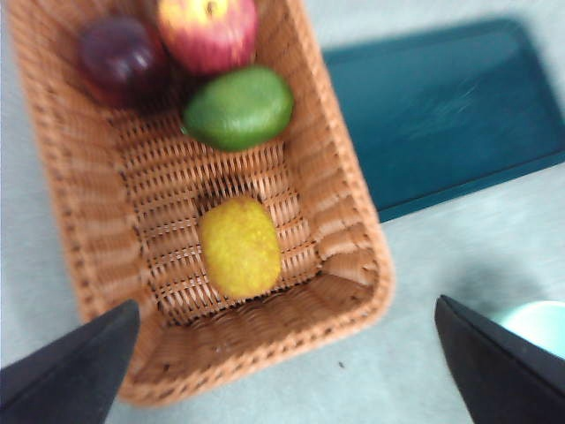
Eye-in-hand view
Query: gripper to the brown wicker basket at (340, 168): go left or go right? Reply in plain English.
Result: Hmm, right.
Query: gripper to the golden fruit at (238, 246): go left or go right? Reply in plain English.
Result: Hmm, left.
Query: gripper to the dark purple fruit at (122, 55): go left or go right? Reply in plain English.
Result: Hmm, left.
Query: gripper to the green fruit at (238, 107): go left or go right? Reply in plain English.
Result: Hmm, left.
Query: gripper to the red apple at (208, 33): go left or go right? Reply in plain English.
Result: Hmm, left.
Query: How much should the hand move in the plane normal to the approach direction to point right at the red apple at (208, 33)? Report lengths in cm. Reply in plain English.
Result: The alignment correction needed for the red apple at (208, 33) in the end effector's frame is 5.4 centimeters to the left and 8.9 centimeters up.
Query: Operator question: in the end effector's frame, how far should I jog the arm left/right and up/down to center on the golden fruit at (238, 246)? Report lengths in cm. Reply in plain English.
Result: To center the golden fruit at (238, 246) on the tool axis, the gripper moves 3.4 centimeters to the left and 4.2 centimeters down.
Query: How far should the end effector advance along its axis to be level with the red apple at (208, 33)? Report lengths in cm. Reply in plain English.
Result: The red apple at (208, 33) is 18.7 centimeters ahead.
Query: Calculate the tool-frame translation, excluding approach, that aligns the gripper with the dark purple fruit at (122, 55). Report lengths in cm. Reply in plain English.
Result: You'd move 10.9 centimeters to the left and 7.5 centimeters up.
